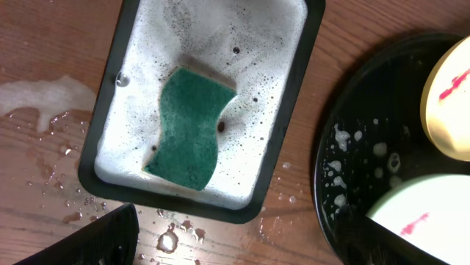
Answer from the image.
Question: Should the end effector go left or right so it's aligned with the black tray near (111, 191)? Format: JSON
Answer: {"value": "left"}

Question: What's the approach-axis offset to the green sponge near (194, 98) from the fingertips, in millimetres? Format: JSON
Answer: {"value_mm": 165}

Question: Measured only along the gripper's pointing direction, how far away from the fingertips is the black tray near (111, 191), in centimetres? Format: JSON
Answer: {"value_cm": 12}

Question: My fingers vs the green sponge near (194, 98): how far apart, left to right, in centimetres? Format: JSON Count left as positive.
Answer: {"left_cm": 4}

